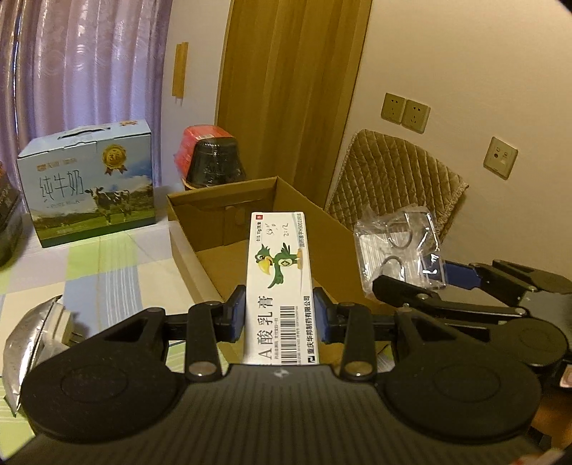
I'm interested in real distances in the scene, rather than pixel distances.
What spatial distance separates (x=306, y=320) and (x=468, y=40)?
0.841 meters

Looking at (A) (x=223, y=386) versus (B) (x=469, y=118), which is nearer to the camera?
(A) (x=223, y=386)

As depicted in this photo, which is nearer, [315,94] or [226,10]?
[226,10]

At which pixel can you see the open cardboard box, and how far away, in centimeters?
[229, 229], 49.0 centimeters

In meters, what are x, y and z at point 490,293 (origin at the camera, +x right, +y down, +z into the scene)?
(0.158, 0.049, 0.154)

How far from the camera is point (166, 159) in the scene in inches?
47.08

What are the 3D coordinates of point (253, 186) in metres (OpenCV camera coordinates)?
(-0.051, -0.074, 0.468)

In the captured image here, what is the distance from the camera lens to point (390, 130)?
784 millimetres

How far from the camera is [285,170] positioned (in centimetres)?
88.0

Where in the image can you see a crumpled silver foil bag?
(32, 340)

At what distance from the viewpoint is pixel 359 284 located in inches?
15.10

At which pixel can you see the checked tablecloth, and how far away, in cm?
(107, 268), 39.6 cm

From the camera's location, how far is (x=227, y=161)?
1.618 ft

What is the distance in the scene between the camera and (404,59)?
0.662 metres

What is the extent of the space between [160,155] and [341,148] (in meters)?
0.931

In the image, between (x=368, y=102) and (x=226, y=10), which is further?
(x=368, y=102)

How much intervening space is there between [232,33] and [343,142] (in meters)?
0.581

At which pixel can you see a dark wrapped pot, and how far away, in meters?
(216, 165), 0.483 meters

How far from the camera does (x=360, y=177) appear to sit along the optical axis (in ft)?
2.795

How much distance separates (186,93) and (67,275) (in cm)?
72.5

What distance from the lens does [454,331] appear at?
0.071 meters
